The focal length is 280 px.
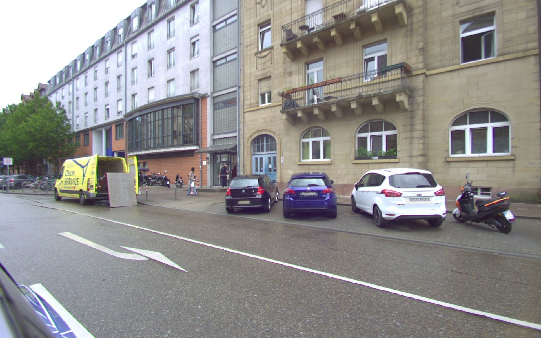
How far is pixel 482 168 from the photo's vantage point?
11.0 metres

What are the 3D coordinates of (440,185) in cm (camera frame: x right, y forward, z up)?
(446, 718, -42)

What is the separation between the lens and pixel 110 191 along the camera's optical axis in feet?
43.9

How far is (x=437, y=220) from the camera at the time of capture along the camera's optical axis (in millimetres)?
7123

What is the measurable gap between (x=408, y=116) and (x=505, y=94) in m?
3.32

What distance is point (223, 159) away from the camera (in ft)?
70.2

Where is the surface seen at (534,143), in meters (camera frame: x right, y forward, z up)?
(9.63, 10.09, 0.85)

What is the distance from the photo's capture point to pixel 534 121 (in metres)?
10.1

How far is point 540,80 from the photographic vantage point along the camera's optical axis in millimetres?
10011

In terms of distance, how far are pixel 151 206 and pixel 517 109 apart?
16.0 meters

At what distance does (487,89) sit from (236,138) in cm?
1443

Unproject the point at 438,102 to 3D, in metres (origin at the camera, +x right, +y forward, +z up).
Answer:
(7.33, 11.97, 2.72)

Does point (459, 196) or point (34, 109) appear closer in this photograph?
point (459, 196)

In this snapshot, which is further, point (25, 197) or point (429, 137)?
point (25, 197)

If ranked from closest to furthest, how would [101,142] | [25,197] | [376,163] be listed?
[376,163], [25,197], [101,142]

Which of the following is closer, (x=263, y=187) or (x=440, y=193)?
(x=440, y=193)

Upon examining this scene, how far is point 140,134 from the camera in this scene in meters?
27.4

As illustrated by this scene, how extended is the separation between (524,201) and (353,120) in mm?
7236

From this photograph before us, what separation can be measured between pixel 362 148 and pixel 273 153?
19.9 feet

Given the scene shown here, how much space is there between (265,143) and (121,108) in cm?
2230

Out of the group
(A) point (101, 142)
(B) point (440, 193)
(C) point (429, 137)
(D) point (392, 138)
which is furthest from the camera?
(A) point (101, 142)

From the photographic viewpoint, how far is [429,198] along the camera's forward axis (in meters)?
7.06

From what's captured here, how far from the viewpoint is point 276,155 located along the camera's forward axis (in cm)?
1786
